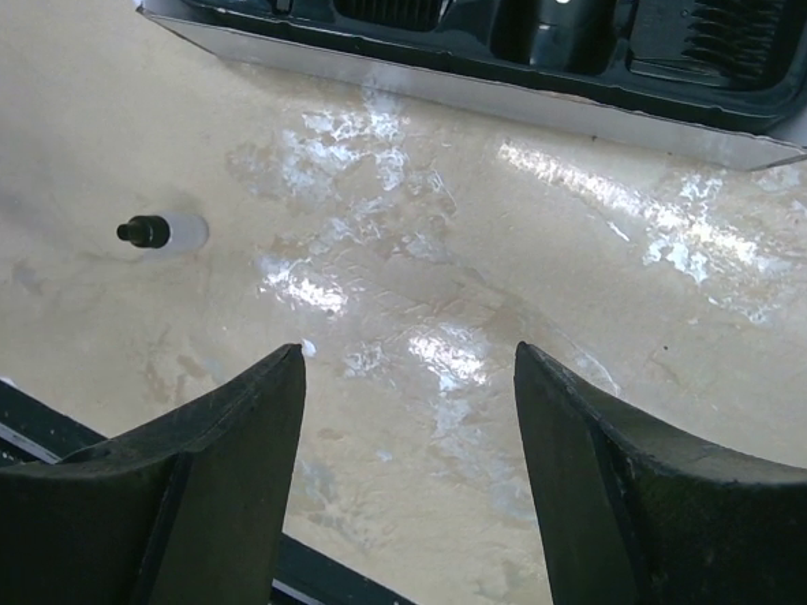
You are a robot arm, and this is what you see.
For the fingers to line up with the black tray at pixel 723,51, the hand should shift 4.6 inches to the right.
The small bottle at pixel 164,231 is located 6.7 inches from the end effector's fingertips.
The axial distance from the jaws to the black tray at pixel 723,51 is 4.5 inches.
With respect to the gripper tips, the lateral displacement of the box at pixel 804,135 is 5.4 inches to the right.
Only counting the approach direction, the box is forward of the fingertip plane by 3.0 inches.
